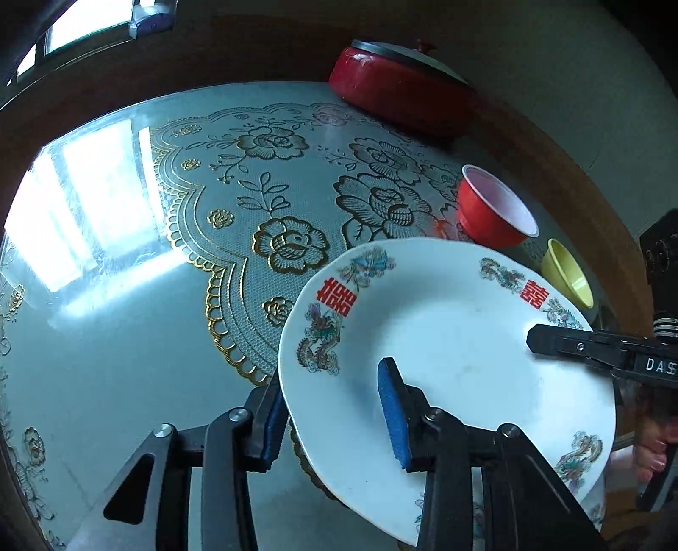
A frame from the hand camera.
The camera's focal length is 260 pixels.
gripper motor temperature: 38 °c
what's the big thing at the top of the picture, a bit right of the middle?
a red pot with a lid
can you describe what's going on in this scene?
black gripper jaws with blue pads are at the edge of a white plate with colorful decorations, over a table with a shiny flowered covering. some other red and yellow items sit toward the far side, and bright light is reflecting off the left of the table. another black gripper and part of a hand show up on the right.
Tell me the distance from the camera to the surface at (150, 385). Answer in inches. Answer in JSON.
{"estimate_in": 4.2}
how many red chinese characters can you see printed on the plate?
two
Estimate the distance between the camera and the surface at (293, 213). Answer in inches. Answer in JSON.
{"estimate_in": 7.9}
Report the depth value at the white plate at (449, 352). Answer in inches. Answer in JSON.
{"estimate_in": 6.1}
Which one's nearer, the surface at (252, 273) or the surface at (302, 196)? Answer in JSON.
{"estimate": "surface at (252, 273)"}
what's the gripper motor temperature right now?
the gripper motor is at 38 °c.
